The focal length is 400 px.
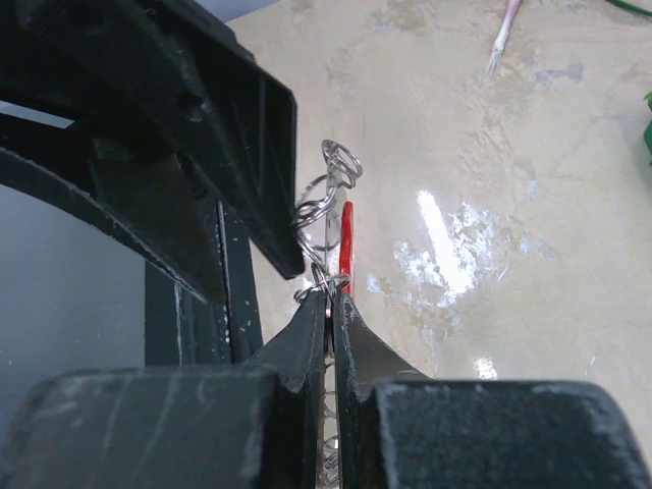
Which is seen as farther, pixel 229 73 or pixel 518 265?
pixel 518 265

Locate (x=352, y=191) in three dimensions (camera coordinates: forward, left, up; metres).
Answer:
(0.511, -0.024, 0.076)

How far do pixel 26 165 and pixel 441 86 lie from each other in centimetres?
51.6

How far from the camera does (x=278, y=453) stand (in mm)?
44

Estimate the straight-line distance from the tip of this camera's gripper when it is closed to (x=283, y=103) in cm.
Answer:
8.6

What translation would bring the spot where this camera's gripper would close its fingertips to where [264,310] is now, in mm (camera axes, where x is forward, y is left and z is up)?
(331, 82, -53)

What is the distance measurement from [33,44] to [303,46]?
23.22 inches

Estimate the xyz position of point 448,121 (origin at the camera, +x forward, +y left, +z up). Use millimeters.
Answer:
(515, -148, 166)

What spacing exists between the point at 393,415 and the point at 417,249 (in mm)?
439

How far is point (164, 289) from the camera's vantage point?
0.52 meters

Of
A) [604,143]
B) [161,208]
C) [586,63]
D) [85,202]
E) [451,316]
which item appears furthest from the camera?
[586,63]

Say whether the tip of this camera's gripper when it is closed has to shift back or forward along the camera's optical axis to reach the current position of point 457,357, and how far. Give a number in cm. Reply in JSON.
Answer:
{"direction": "forward", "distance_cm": 25.8}

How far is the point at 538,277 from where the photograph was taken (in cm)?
41.6

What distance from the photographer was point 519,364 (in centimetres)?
39.0

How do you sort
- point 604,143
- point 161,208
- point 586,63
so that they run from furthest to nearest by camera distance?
point 586,63, point 604,143, point 161,208

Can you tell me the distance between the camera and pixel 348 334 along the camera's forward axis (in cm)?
9.8

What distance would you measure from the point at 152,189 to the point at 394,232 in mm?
345

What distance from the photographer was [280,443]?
0.04 metres

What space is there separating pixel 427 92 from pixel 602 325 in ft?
1.16

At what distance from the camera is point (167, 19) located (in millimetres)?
112

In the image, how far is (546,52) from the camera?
517 millimetres

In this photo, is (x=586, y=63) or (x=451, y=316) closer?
(x=451, y=316)

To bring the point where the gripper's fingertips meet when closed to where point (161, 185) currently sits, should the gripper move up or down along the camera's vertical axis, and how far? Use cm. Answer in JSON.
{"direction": "up", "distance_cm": 4.5}

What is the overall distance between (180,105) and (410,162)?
419 mm

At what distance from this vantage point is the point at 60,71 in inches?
4.79

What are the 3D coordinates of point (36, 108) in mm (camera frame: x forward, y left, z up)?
(132, 99, 47)

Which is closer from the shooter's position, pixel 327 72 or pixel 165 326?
pixel 165 326
